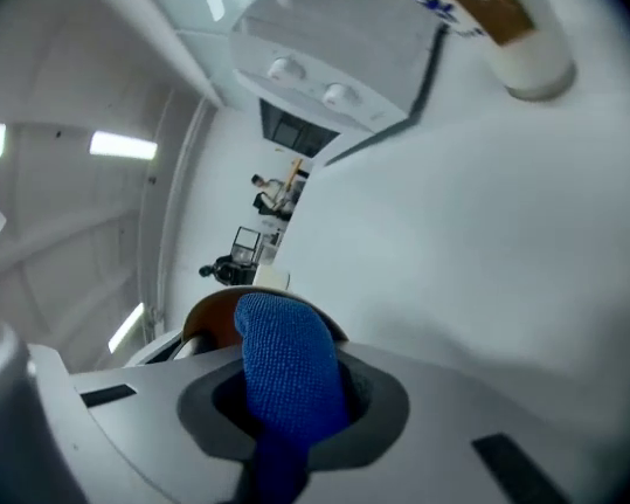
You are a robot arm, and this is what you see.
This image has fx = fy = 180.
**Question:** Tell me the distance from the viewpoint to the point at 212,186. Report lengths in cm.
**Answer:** 318.4 centimeters.

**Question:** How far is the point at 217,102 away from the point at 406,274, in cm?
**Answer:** 408.9 centimeters.

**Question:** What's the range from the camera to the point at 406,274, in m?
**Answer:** 0.155 meters.

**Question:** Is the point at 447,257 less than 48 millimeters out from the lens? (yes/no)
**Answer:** No.

